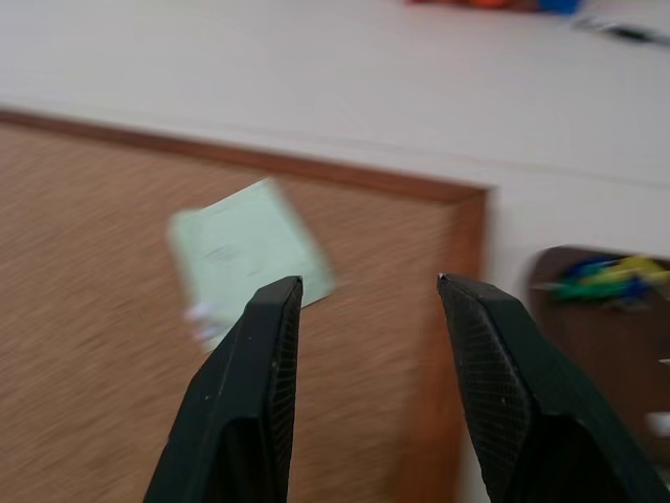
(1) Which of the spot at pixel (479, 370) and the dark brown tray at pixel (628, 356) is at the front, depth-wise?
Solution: the spot at pixel (479, 370)
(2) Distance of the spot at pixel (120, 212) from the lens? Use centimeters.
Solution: 20.1 centimeters
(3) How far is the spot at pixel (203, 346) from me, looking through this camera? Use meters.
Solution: 0.147 meters
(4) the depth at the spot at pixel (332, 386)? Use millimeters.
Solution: 135 millimeters
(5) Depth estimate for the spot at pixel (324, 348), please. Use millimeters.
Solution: 145 millimeters
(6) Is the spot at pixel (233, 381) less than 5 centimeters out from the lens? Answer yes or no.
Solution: no
